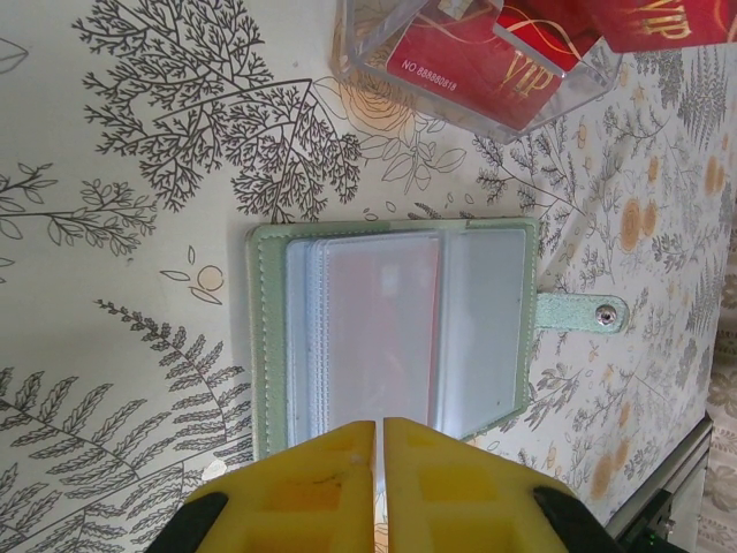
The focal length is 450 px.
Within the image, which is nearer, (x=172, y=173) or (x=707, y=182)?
(x=172, y=173)

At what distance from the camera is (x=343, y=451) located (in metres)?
0.077

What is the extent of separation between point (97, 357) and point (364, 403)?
0.083 meters

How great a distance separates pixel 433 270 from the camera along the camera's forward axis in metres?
0.169

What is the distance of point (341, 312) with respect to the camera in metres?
0.142

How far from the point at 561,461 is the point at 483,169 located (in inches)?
8.48

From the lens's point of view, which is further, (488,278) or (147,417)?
(488,278)

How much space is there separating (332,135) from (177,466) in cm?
11.0

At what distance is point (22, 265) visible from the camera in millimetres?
97

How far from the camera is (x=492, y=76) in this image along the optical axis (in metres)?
0.164

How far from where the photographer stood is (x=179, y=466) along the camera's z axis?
126mm

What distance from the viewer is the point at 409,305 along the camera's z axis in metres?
0.163

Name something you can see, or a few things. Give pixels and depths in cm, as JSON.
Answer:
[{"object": "card holder", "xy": [392, 334], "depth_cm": 15.9}]

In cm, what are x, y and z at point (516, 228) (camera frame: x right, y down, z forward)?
(6.9, -2.3, 21.4)

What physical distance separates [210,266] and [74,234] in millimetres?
33

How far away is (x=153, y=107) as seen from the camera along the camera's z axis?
11.0 centimetres

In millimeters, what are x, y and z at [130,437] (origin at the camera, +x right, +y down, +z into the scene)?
(-63, 42, 117)

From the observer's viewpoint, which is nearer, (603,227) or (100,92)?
(100,92)
